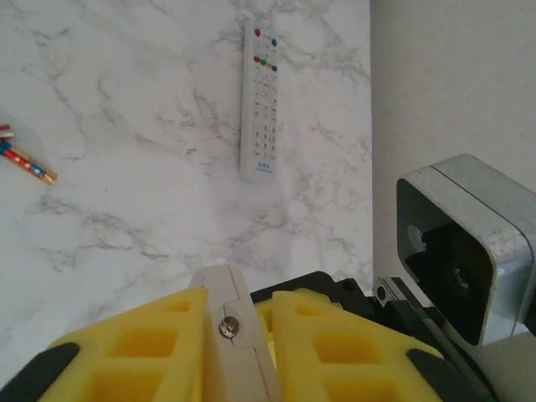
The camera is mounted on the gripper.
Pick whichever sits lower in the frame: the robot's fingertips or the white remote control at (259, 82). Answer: the robot's fingertips
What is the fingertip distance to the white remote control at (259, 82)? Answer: 35.8 cm
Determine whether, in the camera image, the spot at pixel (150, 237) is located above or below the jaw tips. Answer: above
